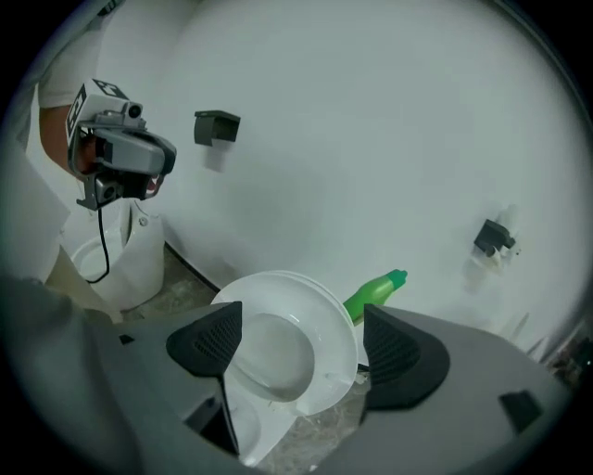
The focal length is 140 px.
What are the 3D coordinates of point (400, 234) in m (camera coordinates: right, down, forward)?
(0.330, -0.005, 0.393)

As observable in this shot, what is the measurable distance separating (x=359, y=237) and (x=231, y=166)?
1.892 feet

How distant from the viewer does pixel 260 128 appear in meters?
0.427

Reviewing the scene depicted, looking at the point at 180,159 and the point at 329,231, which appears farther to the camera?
the point at 180,159

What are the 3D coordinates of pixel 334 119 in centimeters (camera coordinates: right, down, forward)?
(10.8, -35.3, 34.5)

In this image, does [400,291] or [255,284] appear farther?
[400,291]

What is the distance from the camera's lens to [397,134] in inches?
11.79

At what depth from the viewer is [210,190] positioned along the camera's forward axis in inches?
23.88

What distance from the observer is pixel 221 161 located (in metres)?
0.530

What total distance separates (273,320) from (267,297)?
0.166ft

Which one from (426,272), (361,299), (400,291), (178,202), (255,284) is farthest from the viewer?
(178,202)

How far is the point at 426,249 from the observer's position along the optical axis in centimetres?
37.2

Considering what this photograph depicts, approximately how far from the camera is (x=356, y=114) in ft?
1.046

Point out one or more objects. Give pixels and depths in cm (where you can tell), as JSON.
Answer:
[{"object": "bowl", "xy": [275, 357]}, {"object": "toilet seat", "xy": [334, 345], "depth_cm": 20.2}, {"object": "wall", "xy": [352, 139], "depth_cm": 35.2}]

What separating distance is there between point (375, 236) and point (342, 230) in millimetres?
112

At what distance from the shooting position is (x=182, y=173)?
0.643 meters

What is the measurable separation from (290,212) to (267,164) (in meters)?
0.197

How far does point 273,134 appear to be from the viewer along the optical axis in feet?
1.381
